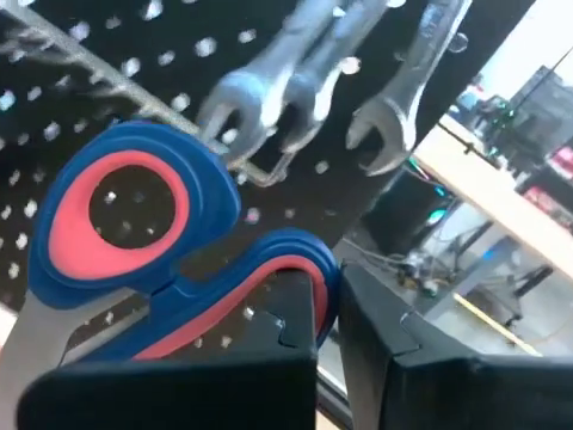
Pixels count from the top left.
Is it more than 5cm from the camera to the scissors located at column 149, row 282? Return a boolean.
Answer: true
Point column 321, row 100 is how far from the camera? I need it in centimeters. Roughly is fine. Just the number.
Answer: 14
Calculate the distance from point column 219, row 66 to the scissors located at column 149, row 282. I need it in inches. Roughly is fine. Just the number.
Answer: 4
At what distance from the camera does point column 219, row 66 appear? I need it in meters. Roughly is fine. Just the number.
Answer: 0.16
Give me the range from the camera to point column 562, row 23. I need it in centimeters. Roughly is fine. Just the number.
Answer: 223
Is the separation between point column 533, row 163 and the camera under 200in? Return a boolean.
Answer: true
